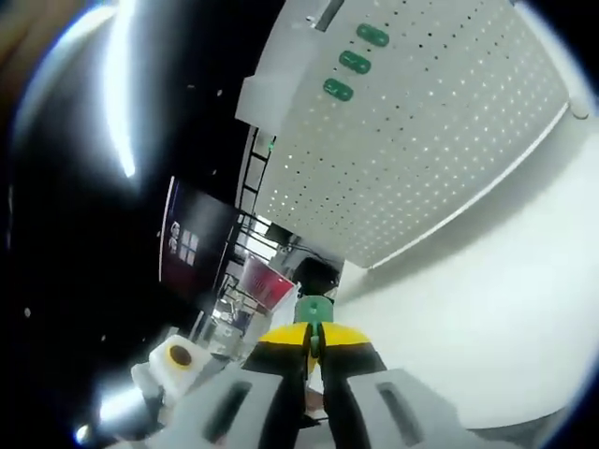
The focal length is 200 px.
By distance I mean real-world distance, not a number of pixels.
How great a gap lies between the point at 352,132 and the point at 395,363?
410mm

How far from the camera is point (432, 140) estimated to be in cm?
24.2

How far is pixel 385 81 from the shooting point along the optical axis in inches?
7.96

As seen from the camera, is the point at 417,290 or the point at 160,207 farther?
the point at 160,207

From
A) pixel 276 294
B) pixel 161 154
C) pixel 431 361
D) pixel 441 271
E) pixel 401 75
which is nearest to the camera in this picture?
pixel 401 75

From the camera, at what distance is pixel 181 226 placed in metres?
0.691

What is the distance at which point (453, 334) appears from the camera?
8.26 inches

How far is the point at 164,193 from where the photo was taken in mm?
2251

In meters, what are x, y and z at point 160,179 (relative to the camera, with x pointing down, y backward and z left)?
(-0.687, -2.045, 2.035)

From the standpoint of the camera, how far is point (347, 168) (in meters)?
0.336

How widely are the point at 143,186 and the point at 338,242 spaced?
8.512ft

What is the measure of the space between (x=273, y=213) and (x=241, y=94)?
295.9 cm

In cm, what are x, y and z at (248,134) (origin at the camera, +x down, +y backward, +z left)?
(-195.3, -356.5, 127.7)

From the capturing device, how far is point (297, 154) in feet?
1.129

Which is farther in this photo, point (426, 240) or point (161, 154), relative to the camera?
point (161, 154)

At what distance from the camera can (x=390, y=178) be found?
12.64 inches

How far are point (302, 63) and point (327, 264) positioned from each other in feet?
9.557

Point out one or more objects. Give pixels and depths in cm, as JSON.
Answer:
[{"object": "pegboard", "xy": [430, 131], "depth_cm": 23.2}]
